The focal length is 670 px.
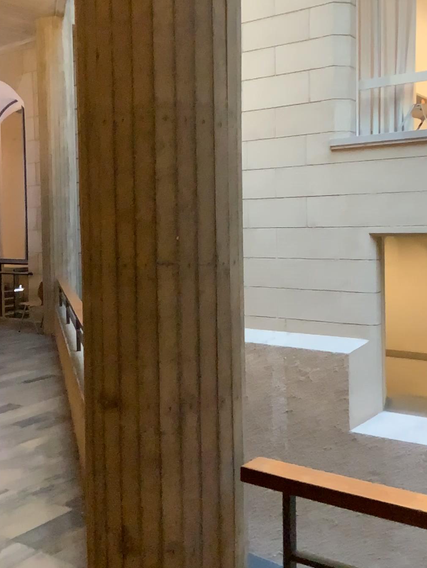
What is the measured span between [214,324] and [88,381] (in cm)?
44

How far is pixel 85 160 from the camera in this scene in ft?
6.73

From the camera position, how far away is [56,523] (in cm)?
376

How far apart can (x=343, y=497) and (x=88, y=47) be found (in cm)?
150

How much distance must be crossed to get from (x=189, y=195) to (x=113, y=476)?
0.89 m

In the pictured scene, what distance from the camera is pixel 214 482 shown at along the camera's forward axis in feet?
6.99

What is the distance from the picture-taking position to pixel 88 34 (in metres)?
1.99

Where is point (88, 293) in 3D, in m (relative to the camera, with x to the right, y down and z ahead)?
(-0.39, 0.03, 2.10)

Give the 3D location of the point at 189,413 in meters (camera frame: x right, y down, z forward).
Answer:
(-0.07, 0.39, 2.04)

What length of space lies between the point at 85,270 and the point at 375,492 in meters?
1.06

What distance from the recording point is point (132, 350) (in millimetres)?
2024

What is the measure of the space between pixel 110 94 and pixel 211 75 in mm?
309

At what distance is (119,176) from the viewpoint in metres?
1.99

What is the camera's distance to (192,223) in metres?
1.99

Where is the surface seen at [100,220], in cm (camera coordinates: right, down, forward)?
(-34, -19, 203)

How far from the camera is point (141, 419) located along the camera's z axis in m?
2.03

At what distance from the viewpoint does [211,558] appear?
2154 millimetres
